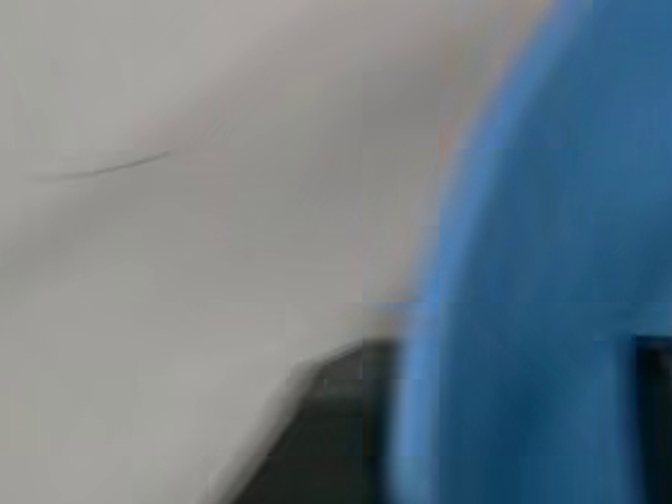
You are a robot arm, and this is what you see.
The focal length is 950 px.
the spot at pixel (x=78, y=272) vs the spot at pixel (x=510, y=94) nearer	the spot at pixel (x=510, y=94)
the spot at pixel (x=380, y=423)/the spot at pixel (x=670, y=332) farther from lens	the spot at pixel (x=670, y=332)
direct distance the spot at pixel (x=380, y=423)–the spot at pixel (x=78, y=272)	7.4 cm
estimated depth of the spot at pixel (x=279, y=37)	14.7 cm
